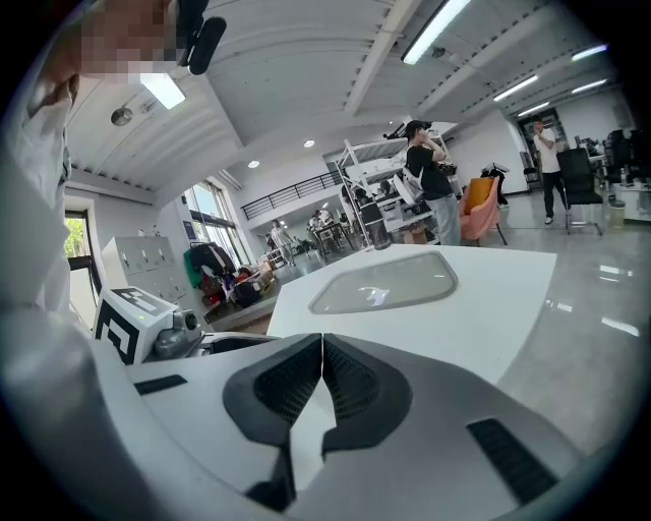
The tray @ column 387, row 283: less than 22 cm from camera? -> No
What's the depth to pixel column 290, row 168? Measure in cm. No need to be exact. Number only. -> 505
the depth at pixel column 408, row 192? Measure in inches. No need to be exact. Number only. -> 57
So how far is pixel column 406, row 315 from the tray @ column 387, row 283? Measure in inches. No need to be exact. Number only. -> 6
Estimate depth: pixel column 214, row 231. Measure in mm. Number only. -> 4453
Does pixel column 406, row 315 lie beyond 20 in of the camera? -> No
